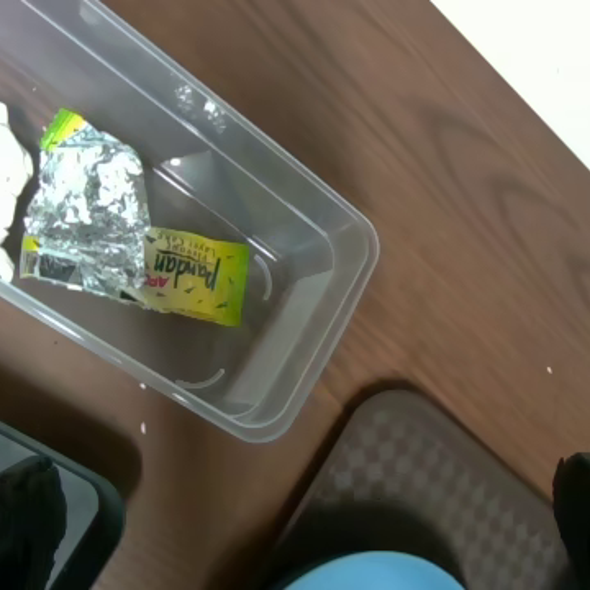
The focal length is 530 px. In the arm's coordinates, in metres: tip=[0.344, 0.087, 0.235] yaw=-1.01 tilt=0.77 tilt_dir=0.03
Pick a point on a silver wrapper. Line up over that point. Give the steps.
Silver wrapper: pixel (89, 223)
Where the gripper would land: (119, 424)
Error right in the picture ~ -0.027 m
Error up in the picture ~ 0.109 m
Picture right, in the arm's axes = (cos(yaw), sin(yaw)) = (cos(-1.01), sin(-1.01)) = (0.532, -0.847)
Picture up, in the arm's axes = (-sin(yaw), cos(yaw)) = (0.847, 0.532)
Move = error right * picture right + error up * picture up = -0.027 * (0.532, -0.847) + 0.109 * (0.847, 0.532) = (0.078, 0.081) m
Goal = tip + move = (0.344, 0.087) + (0.078, 0.081) = (0.422, 0.168) m
Distance to move = sqrt(0.078**2 + 0.081**2) = 0.112 m
Lined up already (within 0.02 m)? 0.112 >= 0.02, so no
